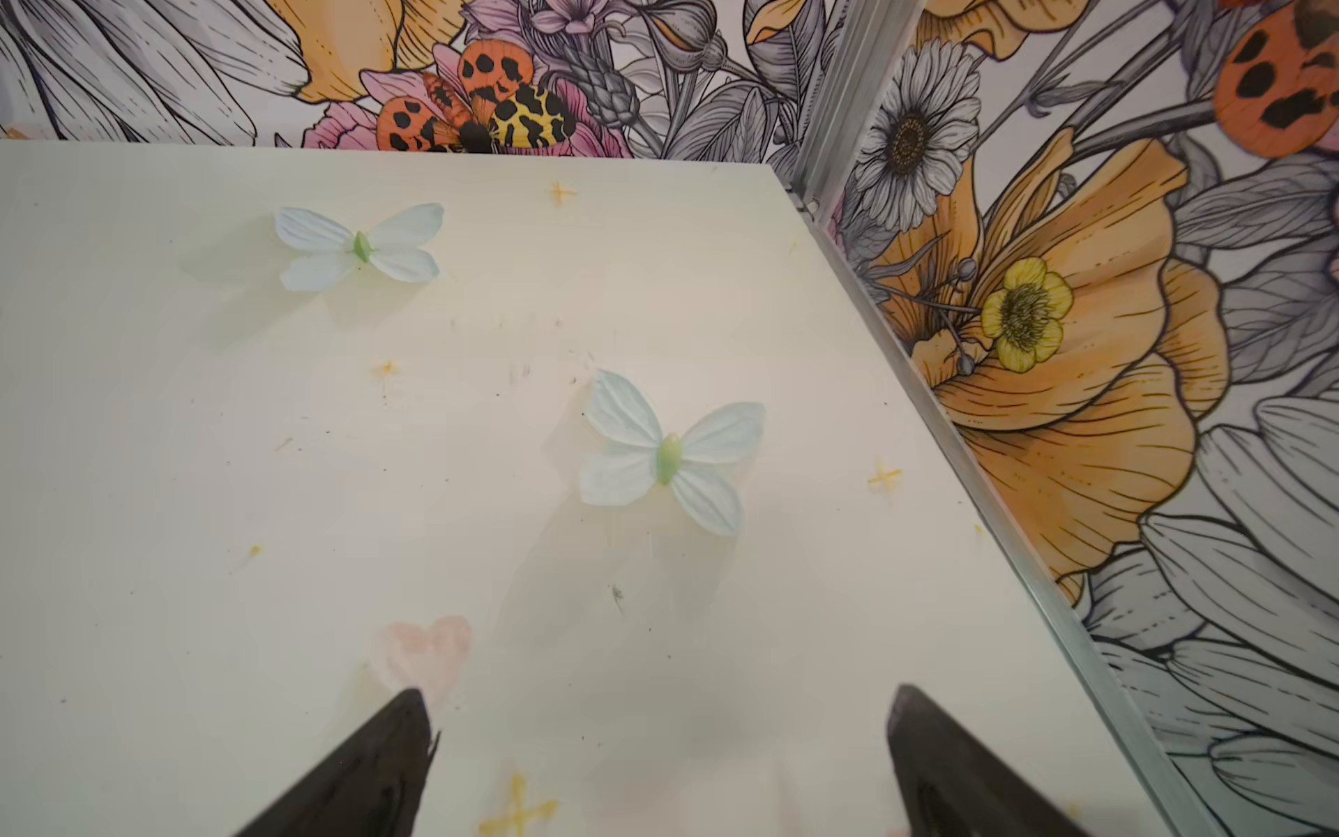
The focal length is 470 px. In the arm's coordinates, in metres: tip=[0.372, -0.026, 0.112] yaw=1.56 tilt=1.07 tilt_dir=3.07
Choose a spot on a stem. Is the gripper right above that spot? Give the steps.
Stem: pixel (1192, 114)
Spot straight below the gripper: (625, 744)
Offset right in the picture ≈ 0.243 m
Offset up in the picture ≈ 0.227 m
Picture right, in the arm's axes = (cos(yaw), sin(yaw)) = (cos(1.56), sin(1.56)) = (0.011, 1.000)
Picture up, in the arm's axes = (-sin(yaw), cos(yaw)) = (-1.000, 0.011)
Move = offset right · picture right + offset up · picture up = 0.243 · (0.011, 1.000) + 0.227 · (-1.000, 0.011) = (-0.224, 0.245) m
New position = tip + move = (0.372, -0.026) + (-0.224, 0.245) = (0.148, 0.219) m
Distance to move = √((-0.224)² + 0.245²) = 0.332 m
Lined up (within 0.02 m)? 0.332 ≥ 0.02, so no
